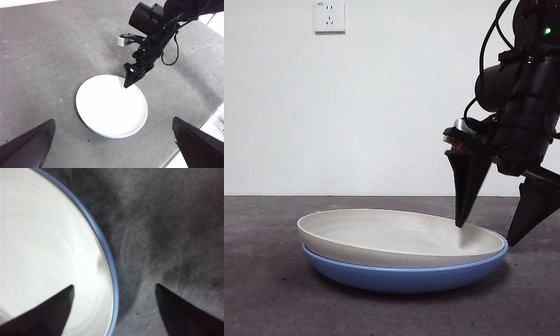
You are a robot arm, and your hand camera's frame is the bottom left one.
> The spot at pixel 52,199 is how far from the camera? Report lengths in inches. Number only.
4.8
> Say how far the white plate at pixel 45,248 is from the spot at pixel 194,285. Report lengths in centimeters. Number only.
13.4
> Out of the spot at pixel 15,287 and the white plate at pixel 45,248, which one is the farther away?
spot at pixel 15,287
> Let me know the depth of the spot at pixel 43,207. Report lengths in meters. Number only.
0.130
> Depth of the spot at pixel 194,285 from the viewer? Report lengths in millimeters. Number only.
122
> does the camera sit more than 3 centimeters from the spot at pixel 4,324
yes
